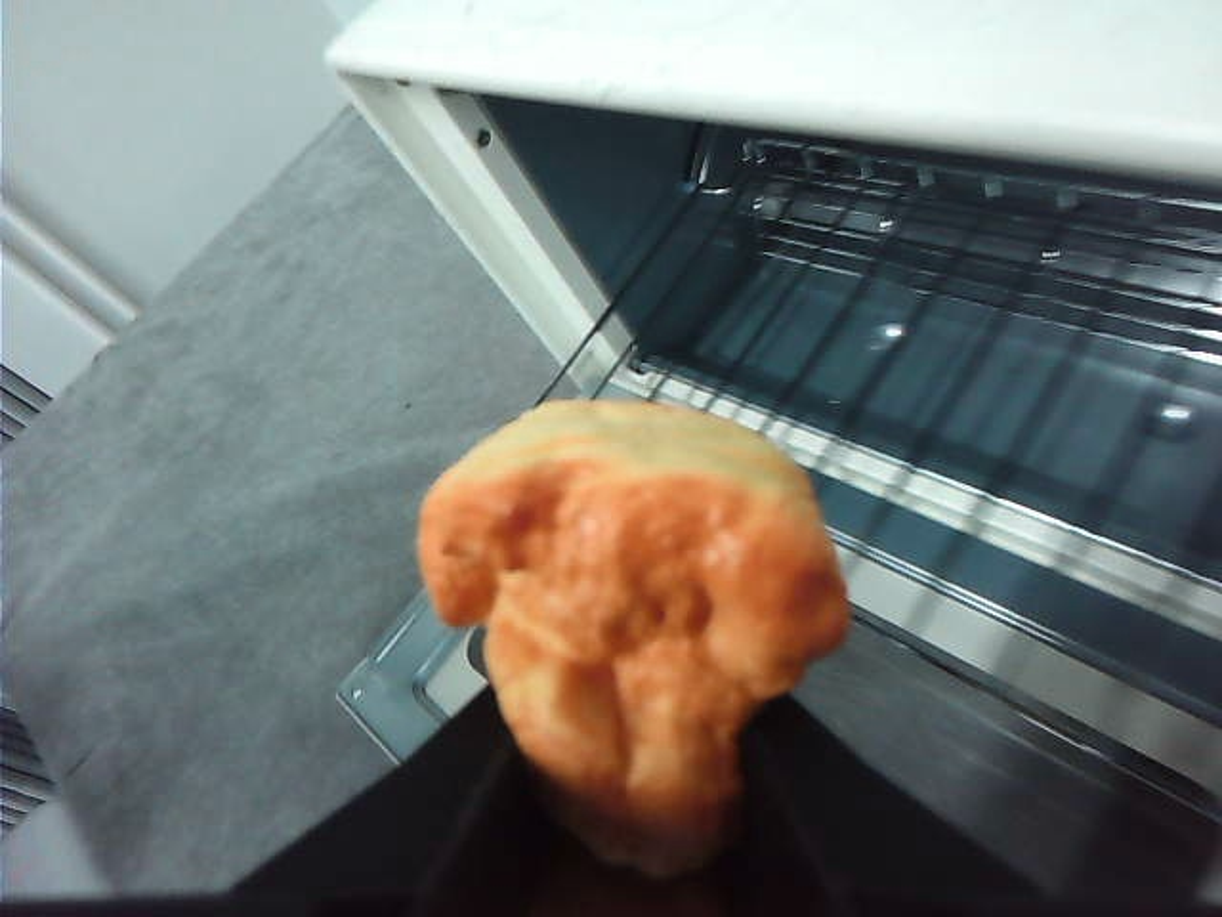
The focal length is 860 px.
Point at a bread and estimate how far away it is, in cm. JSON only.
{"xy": [629, 614], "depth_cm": 8.3}
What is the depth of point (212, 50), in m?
1.259
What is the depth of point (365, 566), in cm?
42.2
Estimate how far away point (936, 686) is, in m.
0.279
